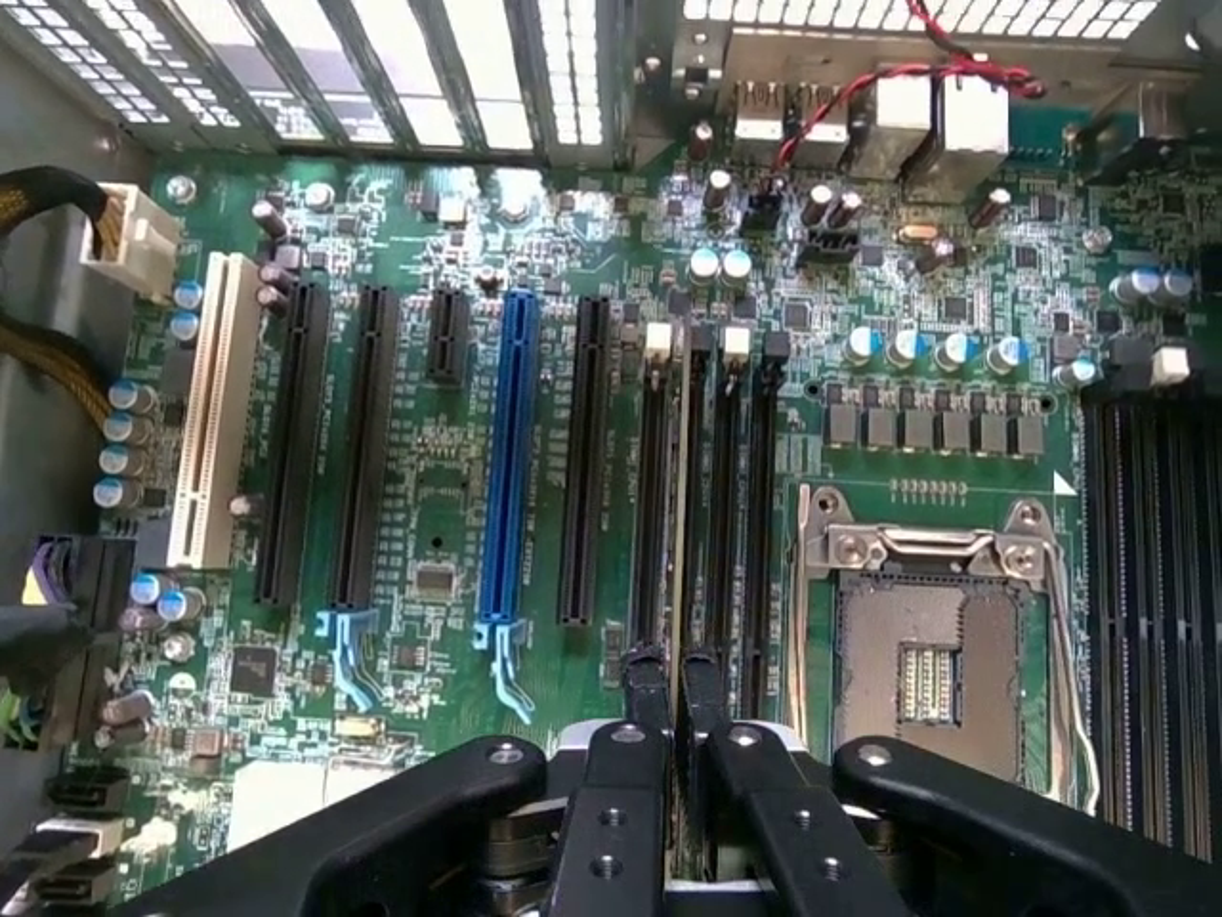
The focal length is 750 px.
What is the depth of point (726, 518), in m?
0.203
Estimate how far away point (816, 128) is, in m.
0.205
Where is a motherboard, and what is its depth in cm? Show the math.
Pixel: (562, 421)
Edges: (105, 528), (1084, 493)
Apparent size = √((1084 − 105)² + (528 − 493)²) = 980 px
Physical size ≈ 27.2 cm
Depth = focal length × physical size ÷ apparent size = 750 × 27.2 ÷ 980 = 20.8 cm
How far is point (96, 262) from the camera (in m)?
0.193
